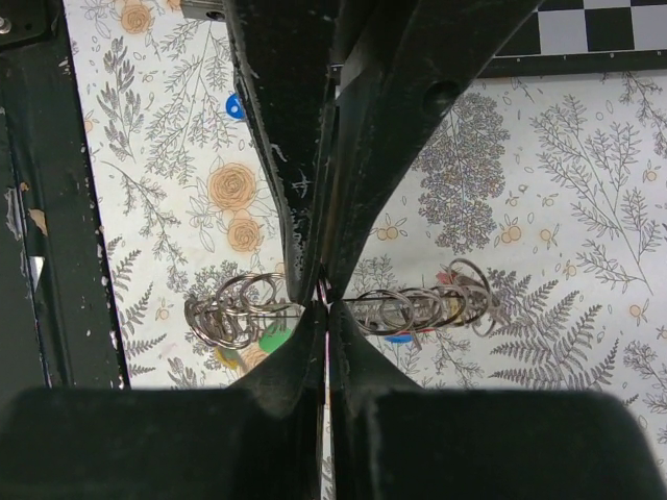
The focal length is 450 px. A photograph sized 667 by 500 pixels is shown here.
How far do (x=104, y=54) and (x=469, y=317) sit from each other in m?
0.38

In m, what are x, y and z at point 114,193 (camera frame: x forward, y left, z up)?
(0.373, 0.182, 0.047)

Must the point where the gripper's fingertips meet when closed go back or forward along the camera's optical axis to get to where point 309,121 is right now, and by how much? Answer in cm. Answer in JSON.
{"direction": "back", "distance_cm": 5.5}

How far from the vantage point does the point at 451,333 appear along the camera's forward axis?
1.144 feet

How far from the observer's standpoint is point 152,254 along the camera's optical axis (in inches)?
14.39

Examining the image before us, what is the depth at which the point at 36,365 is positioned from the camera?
1.170ft

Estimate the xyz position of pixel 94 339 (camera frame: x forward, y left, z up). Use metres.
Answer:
(0.359, 0.193, -0.072)

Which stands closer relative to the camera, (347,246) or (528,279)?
(347,246)

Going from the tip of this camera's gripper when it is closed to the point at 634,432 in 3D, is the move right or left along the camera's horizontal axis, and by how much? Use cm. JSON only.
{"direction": "right", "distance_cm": 2.3}

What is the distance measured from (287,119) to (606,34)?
36.5 cm

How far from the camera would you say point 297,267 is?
130 mm

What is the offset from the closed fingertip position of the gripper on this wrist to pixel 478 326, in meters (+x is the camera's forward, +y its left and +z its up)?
(0.199, -0.114, -0.039)

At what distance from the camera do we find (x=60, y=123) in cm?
38.1

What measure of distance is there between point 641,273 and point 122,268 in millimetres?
411

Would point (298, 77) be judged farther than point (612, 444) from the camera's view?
Yes

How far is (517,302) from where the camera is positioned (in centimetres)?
34.9

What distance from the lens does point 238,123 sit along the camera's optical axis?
1.229 ft

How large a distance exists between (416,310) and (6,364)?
0.33 metres

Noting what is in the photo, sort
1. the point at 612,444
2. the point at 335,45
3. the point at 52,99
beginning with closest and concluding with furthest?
the point at 612,444 → the point at 335,45 → the point at 52,99

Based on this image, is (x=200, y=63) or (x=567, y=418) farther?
(x=200, y=63)

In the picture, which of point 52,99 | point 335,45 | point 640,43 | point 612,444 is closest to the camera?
point 612,444

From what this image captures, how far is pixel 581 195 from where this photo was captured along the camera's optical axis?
14.02 inches

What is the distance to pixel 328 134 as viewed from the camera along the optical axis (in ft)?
0.33

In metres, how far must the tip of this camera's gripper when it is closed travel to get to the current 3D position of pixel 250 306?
0.21

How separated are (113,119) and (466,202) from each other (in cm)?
30.2

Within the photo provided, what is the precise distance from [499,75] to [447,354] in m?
0.22

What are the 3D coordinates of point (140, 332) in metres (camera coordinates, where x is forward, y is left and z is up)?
(0.359, 0.155, -0.067)
